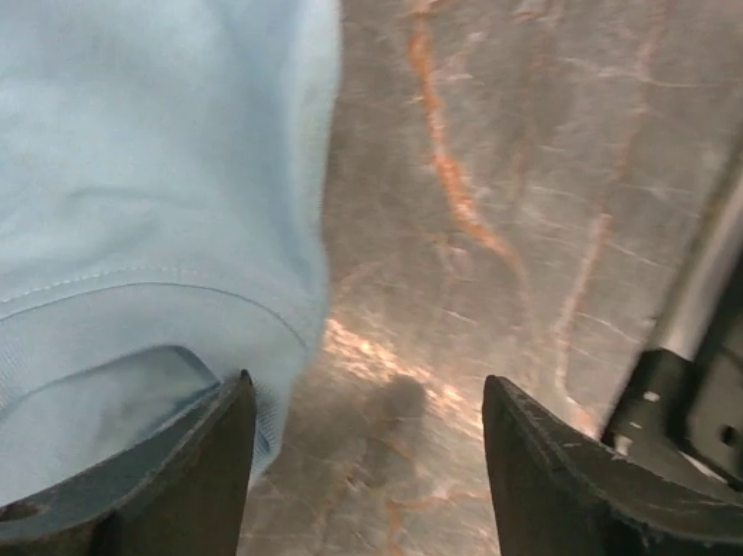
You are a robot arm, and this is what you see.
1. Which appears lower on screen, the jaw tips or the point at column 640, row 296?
The jaw tips
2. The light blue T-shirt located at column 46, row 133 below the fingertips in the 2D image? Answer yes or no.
No
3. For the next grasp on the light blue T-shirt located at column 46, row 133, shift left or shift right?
Left
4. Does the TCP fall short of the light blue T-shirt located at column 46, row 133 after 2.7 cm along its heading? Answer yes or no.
Yes
